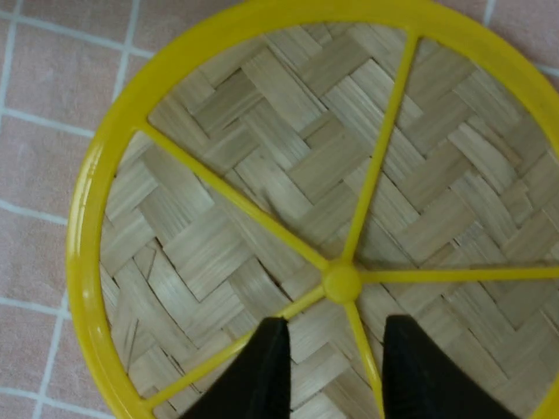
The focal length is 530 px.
- the knob at (x=341, y=281) z distance from camera (cm): 18.4
- the surface at (x=300, y=265) z distance from camera (cm): 20.0
- the surface at (x=403, y=75) z distance from camera (cm): 20.3
- the surface at (x=227, y=22) z distance from camera (cm): 21.5
- the surface at (x=385, y=154) z distance from camera (cm): 19.9
- the surface at (x=528, y=340) z distance from camera (cm): 20.4
- range to the surface at (x=469, y=190) (cm): 19.9
